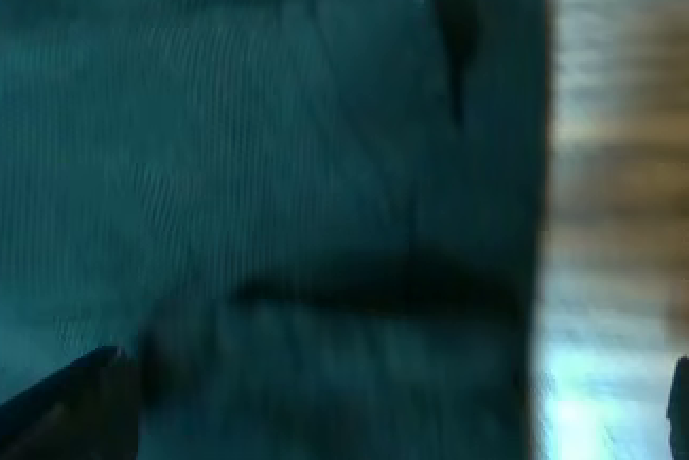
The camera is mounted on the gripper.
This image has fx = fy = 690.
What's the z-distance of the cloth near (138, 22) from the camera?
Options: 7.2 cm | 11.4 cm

11.4 cm

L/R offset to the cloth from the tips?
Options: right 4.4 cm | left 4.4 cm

left 4.4 cm

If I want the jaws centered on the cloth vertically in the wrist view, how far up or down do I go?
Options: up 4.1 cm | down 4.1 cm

up 4.1 cm

